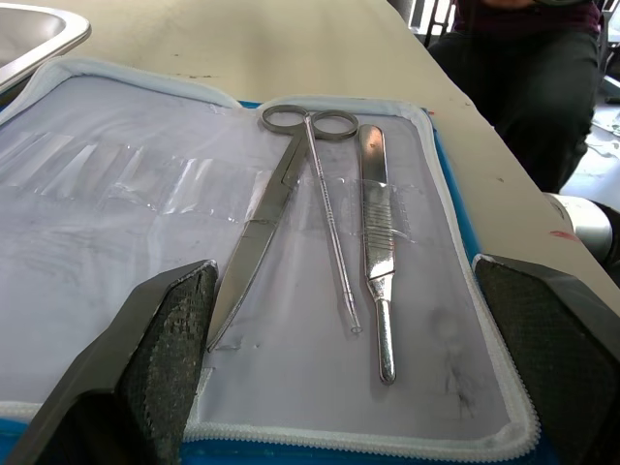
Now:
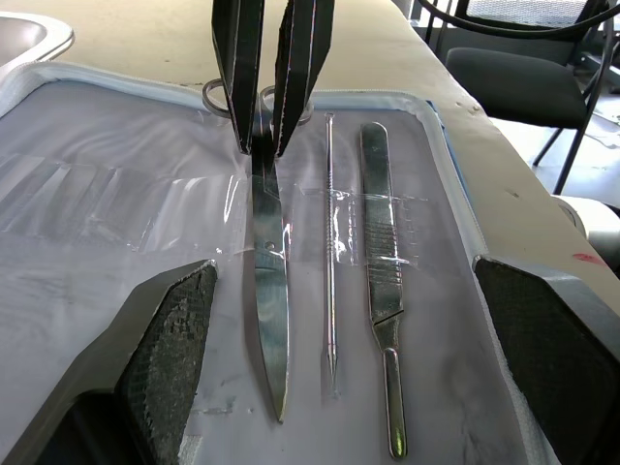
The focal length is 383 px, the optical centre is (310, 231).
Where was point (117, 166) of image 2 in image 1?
[139, 145]
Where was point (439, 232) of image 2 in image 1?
[430, 210]
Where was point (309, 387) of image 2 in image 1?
[309, 327]
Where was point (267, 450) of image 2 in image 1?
[272, 375]
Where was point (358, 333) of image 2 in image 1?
[354, 287]
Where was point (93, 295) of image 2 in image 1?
[118, 249]
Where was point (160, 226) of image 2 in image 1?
[178, 195]
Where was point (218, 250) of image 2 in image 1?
[230, 219]
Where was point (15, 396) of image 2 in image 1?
[53, 325]
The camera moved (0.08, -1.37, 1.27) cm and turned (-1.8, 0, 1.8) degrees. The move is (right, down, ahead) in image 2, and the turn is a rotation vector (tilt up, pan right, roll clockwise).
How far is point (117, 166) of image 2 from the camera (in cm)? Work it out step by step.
Same point in image 1: (139, 145)
Lens distortion: small
Without the rotation = (139, 145) rotated by (1.8, 0, -1.8) degrees = (135, 138)
Disparity in y = 138 - 166 = -28 px
Pixels from centre = 138 - 231 = -93 px
Depth = (focal length · move down - pixels from centre · move ahead) / disparity = (383 · (-1.37) - (-93) · 1.27) / (-28) = (-524.71 - (-118.11)) / (-28) = -406.6 / (-28) = 14.5 cm
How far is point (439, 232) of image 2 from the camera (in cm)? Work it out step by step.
Same point in image 1: (430, 210)
Lens distortion: small
Without the rotation = (430, 210) rotated by (1.8, 0, -1.8) degrees = (429, 194)
Disparity in y = 194 - 232 = -38 px
Pixels from centre = 194 - 231 = -37 px
Depth = (focal length · move down - pixels from centre · move ahead) / disparity = (383 · (-1.37) - (-37) · 1.27) / (-38) = (-524.71 - (-46.99)) / (-38) = -477.72 / (-38) = 12.6 cm
